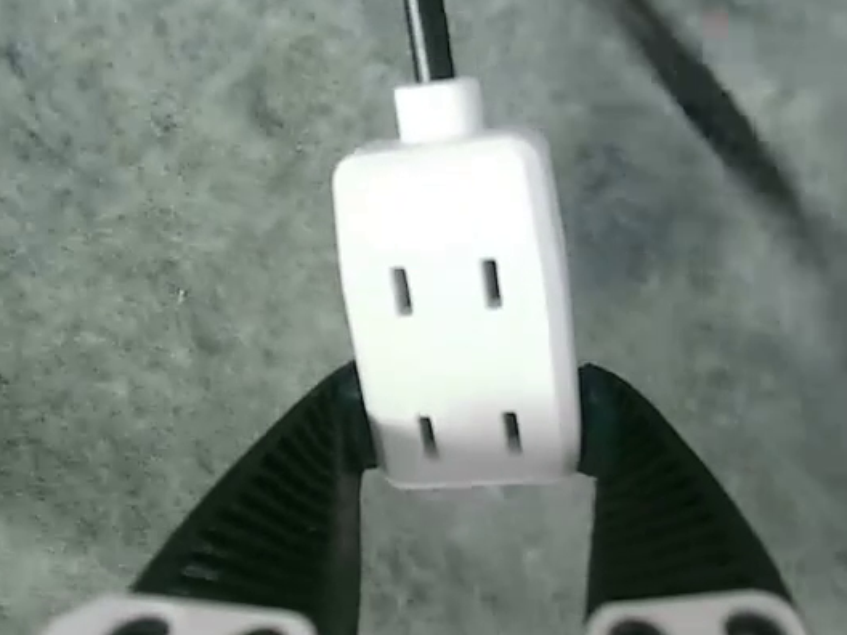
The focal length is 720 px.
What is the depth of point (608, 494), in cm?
9.9
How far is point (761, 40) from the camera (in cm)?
12.9
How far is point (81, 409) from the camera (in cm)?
19.8
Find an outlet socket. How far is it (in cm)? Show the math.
Location: (453, 286)
Edge pixels: (438, 142), (478, 484)
Apparent size = √((478 − 438)² + (484 − 142)²) = 344 px
Physical size ≈ 5.3 cm
Depth = focal length × physical size / apparent size = 720 × 5.3 / 344 = 11.1 cm
